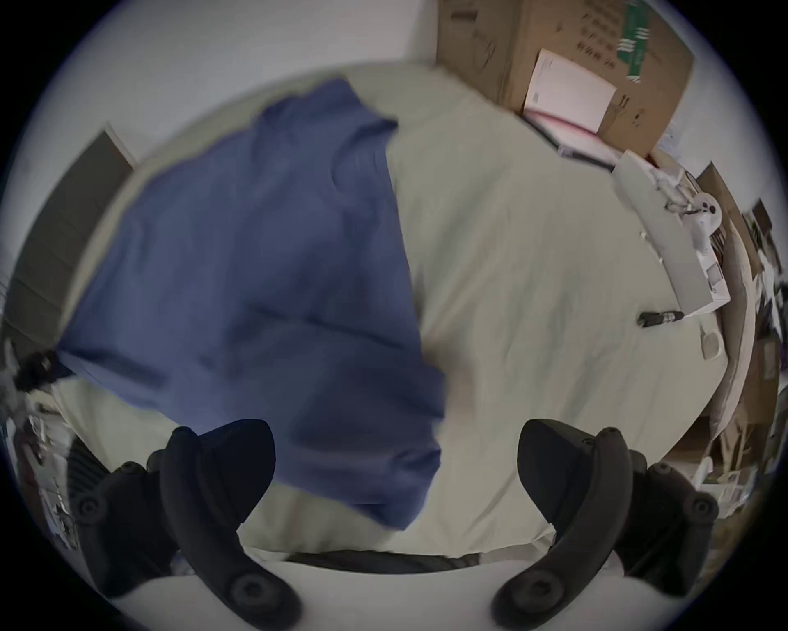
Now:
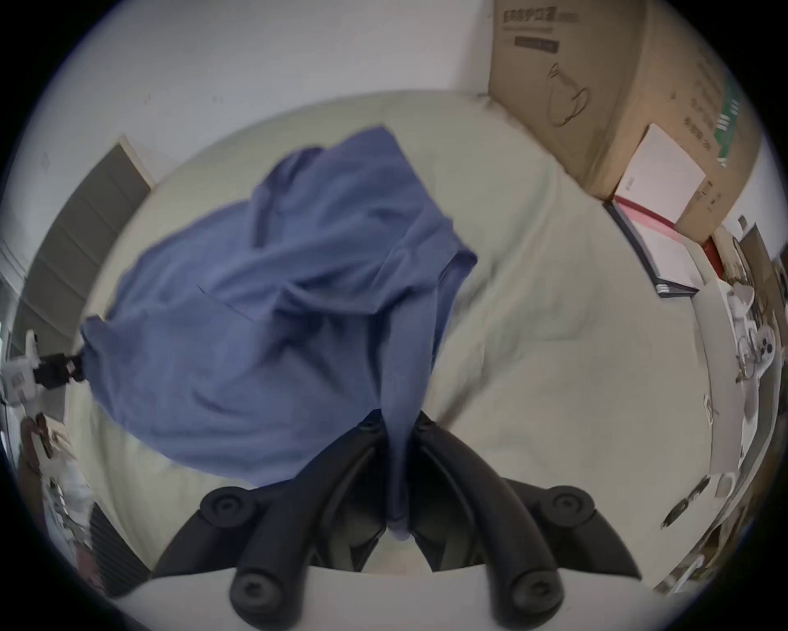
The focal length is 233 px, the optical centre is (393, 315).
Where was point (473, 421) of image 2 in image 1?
[397, 179]
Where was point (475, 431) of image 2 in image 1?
[399, 183]
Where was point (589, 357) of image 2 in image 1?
[488, 160]
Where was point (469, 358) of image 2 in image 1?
[393, 155]
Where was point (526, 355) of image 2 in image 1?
[433, 154]
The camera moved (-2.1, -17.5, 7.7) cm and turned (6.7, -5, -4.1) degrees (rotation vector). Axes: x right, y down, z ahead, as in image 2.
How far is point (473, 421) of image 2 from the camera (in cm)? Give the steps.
In image 1: (397, 179)
Lens distortion: too large to triangulate
Depth by eye ≈ 13.6 cm
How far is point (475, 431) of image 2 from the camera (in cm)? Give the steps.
In image 1: (399, 183)
Lens distortion: too large to triangulate
Depth by eye ≈ 13.3 cm
